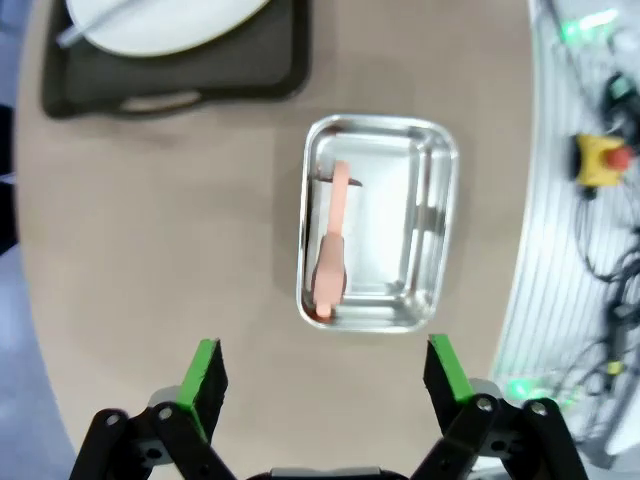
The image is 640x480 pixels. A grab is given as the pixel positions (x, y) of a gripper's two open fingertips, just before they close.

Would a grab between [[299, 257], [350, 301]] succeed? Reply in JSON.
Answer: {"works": false, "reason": "off_balance"}

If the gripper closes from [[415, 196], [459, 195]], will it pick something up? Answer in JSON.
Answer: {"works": true}

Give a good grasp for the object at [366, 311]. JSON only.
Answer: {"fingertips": [[291, 261], [362, 280]]}

